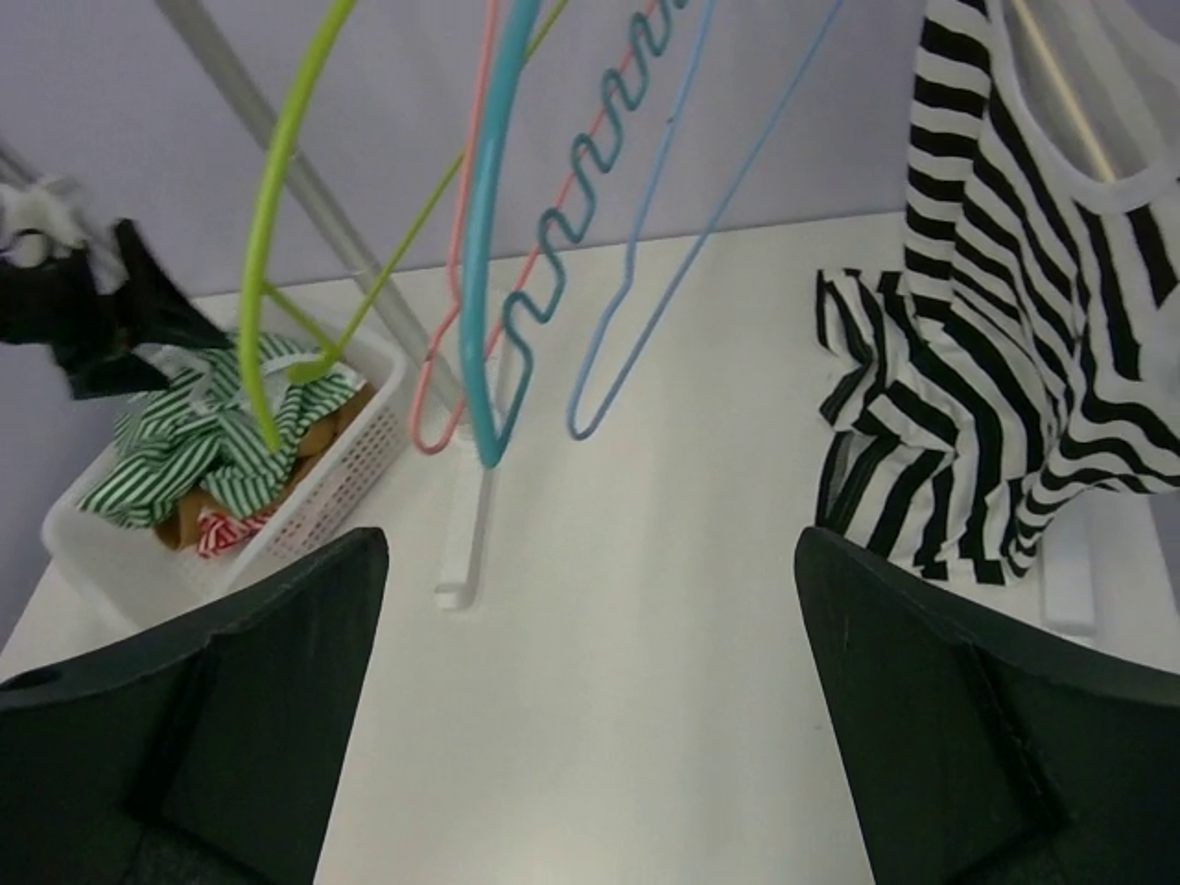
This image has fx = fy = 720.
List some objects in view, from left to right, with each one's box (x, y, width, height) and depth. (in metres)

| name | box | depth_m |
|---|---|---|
| white plastic basket | [42, 299, 367, 333] | 0.698 |
| green white striped cloth | [79, 334, 284, 193] | 0.645 |
| brown cloth | [153, 384, 223, 167] | 0.702 |
| red patterned cloth | [197, 507, 78, 52] | 0.676 |
| black white striped cloth | [817, 0, 363, 583] | 0.540 |

